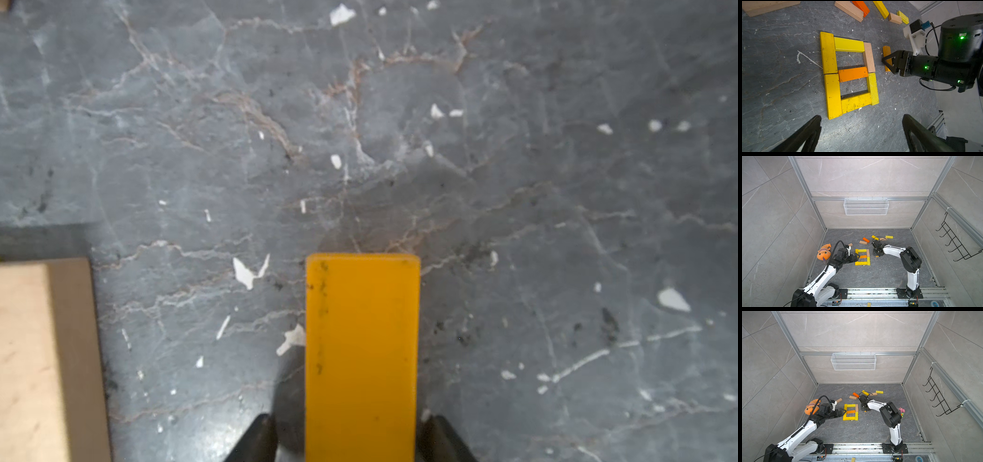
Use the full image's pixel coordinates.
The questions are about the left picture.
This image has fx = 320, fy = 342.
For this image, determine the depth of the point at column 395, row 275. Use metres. About 0.079m.
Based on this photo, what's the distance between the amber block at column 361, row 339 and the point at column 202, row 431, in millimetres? Looks like 64mm.
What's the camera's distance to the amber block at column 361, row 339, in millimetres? Its depth is about 79mm.
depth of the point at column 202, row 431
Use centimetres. It's roughly 9.6cm from the lens.
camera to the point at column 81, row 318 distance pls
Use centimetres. It's about 9.0cm away.
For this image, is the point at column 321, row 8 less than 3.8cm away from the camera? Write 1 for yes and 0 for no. 0
